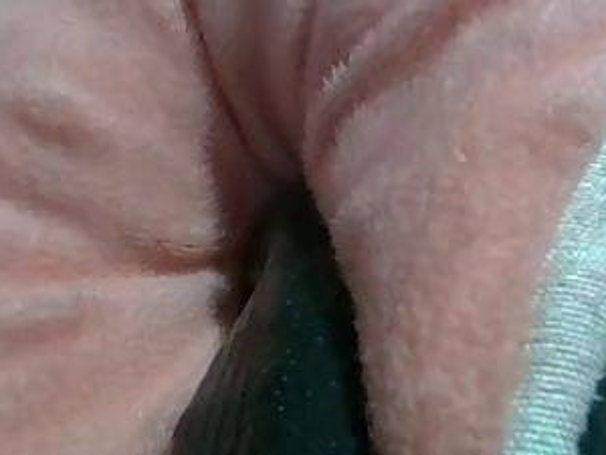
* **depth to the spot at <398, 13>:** 7.7 centimeters
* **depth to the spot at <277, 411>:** 6.2 centimeters
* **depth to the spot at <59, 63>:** 10.1 centimeters
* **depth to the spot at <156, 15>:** 10.3 centimeters
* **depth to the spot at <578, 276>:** 6.1 centimeters
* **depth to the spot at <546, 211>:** 6.1 centimeters
